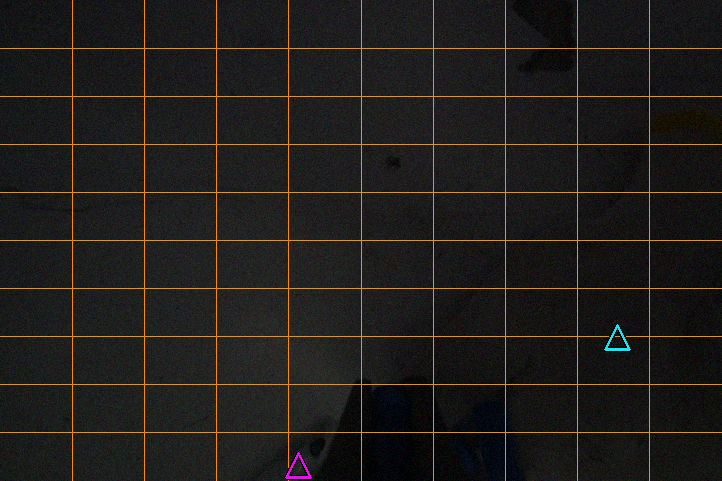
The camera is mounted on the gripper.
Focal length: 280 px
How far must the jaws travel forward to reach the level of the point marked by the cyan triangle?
1.3 cm

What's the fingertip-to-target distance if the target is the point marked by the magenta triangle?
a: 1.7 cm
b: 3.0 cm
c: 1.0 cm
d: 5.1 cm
d

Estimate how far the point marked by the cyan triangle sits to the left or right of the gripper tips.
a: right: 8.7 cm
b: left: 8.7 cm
a

